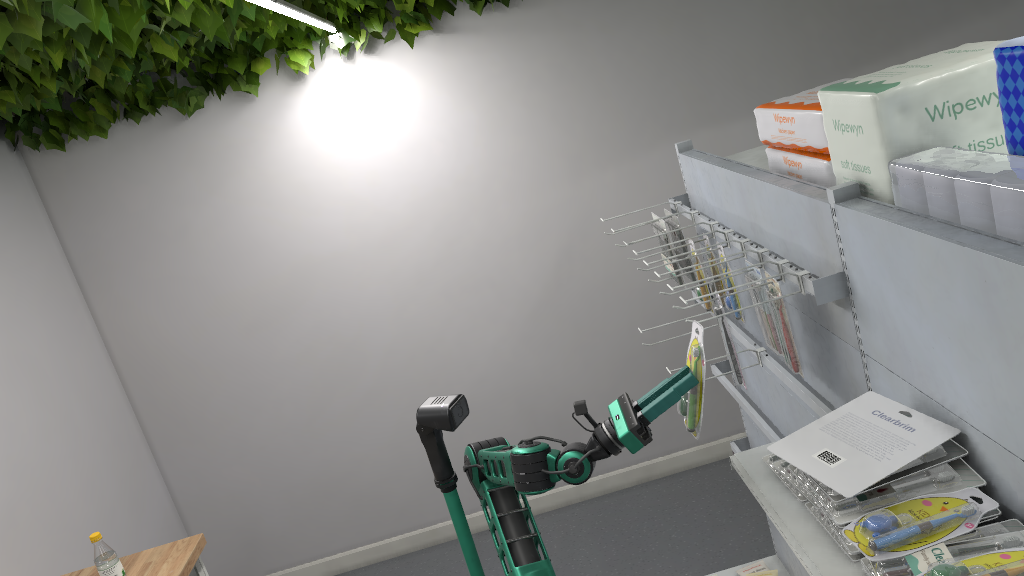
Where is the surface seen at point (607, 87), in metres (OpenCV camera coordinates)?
(0.417, -0.876, 3.759)

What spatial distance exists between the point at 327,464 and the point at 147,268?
3.998ft

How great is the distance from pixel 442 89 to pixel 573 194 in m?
0.738

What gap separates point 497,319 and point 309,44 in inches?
57.07

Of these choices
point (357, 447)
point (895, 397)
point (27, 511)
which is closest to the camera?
point (895, 397)

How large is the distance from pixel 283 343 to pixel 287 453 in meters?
0.544

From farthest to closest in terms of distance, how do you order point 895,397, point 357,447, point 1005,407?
1. point 357,447
2. point 895,397
3. point 1005,407

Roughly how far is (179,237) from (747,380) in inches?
98.92

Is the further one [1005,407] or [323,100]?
[323,100]

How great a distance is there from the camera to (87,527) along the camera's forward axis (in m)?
3.347

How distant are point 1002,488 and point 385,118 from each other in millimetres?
2949

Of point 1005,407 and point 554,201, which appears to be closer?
point 1005,407

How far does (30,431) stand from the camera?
3.173 m

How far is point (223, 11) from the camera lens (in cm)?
295.0

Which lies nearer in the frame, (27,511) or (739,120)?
(27,511)

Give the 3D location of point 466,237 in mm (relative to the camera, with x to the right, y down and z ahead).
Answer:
(-205, -228, 3879)

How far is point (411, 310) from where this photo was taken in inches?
155.26

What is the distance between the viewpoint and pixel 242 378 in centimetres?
397.4

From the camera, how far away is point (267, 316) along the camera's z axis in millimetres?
3912

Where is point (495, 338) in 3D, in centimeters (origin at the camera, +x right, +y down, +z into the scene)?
(-7.7, 23.5, 399.8)

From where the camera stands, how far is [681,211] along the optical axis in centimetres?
267.2

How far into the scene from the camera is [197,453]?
404.7cm

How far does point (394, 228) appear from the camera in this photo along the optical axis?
385.1 centimetres
